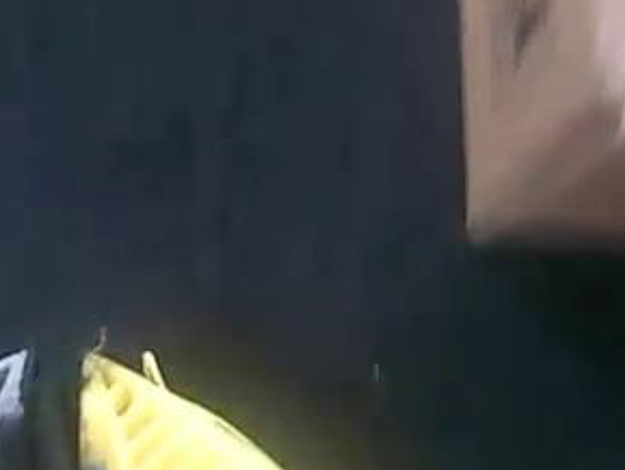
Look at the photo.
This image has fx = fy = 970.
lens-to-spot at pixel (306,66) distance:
0.187 m.
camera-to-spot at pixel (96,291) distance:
0.165 m.
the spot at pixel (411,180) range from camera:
0.183 m.
